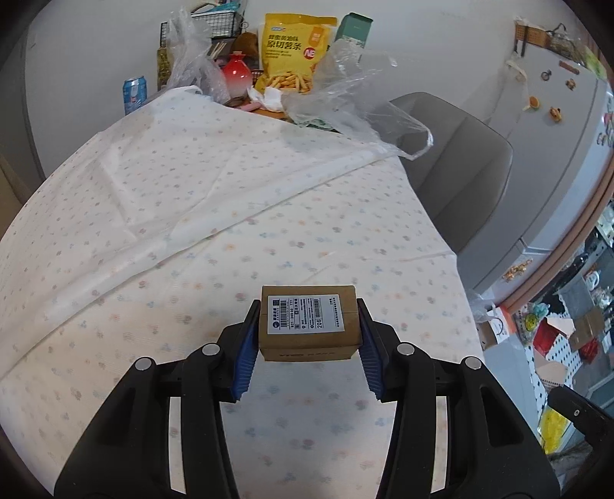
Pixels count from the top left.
**Question:** farther from camera: the surface at (400,192) or the surface at (444,76)?
a) the surface at (400,192)
b) the surface at (444,76)
**Answer:** b

**Question:** Which one is more distant from the lens: the surface at (114,216) or the surface at (316,414)?
a) the surface at (114,216)
b) the surface at (316,414)
**Answer:** a

**Question:** how far is the surface at (316,414) from the surface at (311,70) in real life
a) 1276 mm
b) 717 mm
**Answer:** b

**Question:** Compare the depth of the surface at (269,242) and the surface at (311,70); which is closer to the camera?
a) the surface at (311,70)
b) the surface at (269,242)
**Answer:** b

